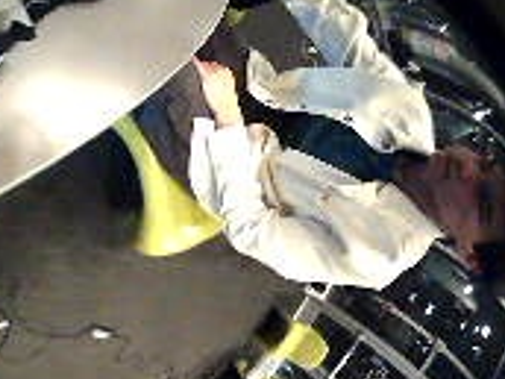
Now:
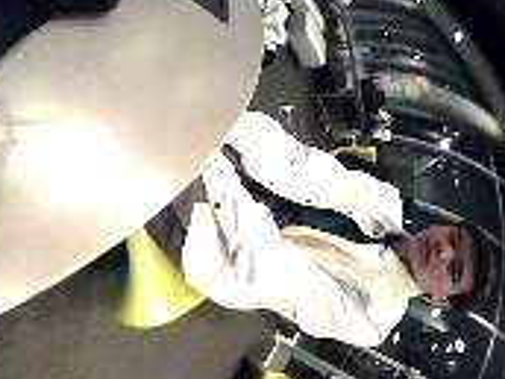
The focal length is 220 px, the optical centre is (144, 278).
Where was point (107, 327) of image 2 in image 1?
[132, 266]
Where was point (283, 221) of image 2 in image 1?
[284, 145]
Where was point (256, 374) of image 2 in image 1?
[283, 325]
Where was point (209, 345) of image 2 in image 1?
[236, 290]
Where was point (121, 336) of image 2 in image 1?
[147, 276]
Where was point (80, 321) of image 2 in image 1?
[105, 260]
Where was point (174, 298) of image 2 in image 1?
[188, 226]
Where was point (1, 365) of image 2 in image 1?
[33, 304]
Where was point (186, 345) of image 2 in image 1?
[211, 288]
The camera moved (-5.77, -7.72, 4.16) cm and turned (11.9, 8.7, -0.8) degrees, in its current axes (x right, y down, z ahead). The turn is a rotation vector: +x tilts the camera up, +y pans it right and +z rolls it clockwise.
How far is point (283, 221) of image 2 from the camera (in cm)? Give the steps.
In image 1: (284, 145)
Lens distortion: too large to triangulate
Depth ~ 48.6 cm
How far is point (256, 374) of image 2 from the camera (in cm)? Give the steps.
In image 1: (283, 325)
Lens distortion: too large to triangulate
Depth ~ 219.9 cm
